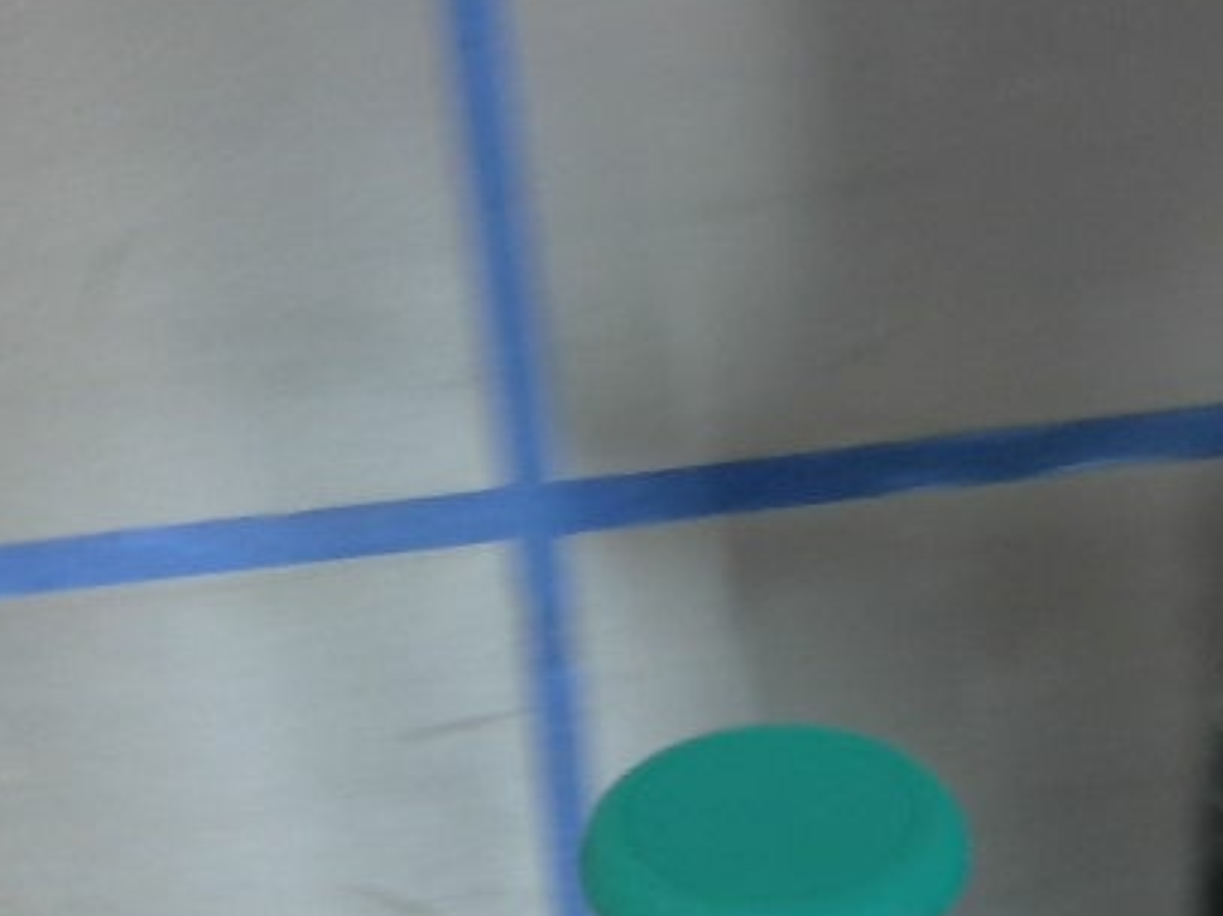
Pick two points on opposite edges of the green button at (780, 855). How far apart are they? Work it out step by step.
Physical size: about 3.8 cm
Endpoints: (584, 855), (966, 855)
Apparent size = 966 - 584 = 382 px
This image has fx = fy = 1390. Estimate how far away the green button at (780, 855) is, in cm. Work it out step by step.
Depth = focal length * physical size / apparent size = 1390 * 3.8 / 382 = 13.8 cm
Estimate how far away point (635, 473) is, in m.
0.27
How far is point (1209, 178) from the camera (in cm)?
25.8
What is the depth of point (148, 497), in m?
0.27
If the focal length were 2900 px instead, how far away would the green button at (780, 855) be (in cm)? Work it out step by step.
Depth = focal length * physical size / apparent size = 2900 * 3.8 / 382 = 28.8 cm
